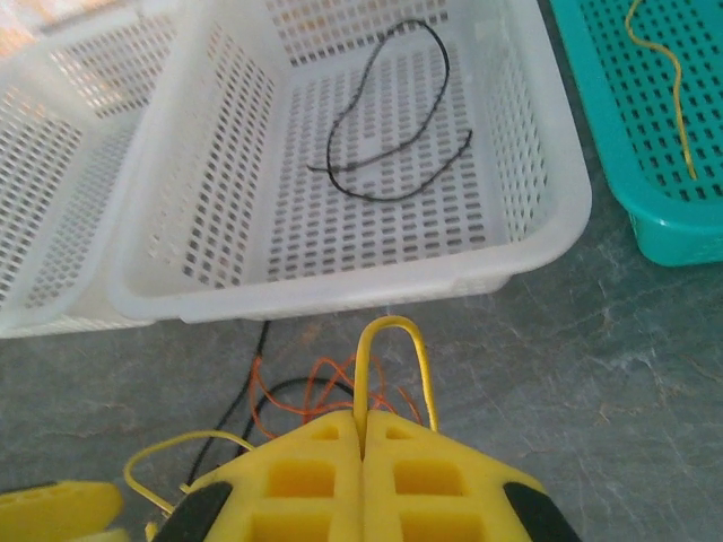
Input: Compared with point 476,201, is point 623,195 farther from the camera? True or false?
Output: False
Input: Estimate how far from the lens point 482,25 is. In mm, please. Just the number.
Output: 342
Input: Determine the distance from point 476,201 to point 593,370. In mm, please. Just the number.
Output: 137
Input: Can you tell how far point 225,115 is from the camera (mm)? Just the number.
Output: 371
